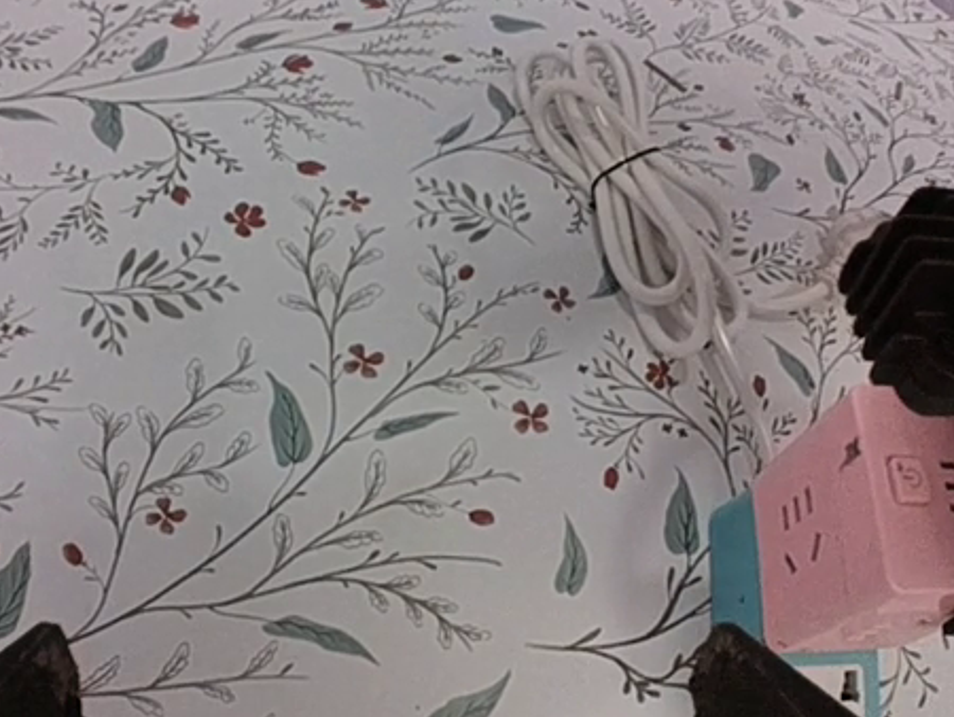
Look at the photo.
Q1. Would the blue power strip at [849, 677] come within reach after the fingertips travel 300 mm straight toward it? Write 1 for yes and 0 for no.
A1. 1

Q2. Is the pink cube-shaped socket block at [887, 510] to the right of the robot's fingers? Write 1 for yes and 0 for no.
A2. 1

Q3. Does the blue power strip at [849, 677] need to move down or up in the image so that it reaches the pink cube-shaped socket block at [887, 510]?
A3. up

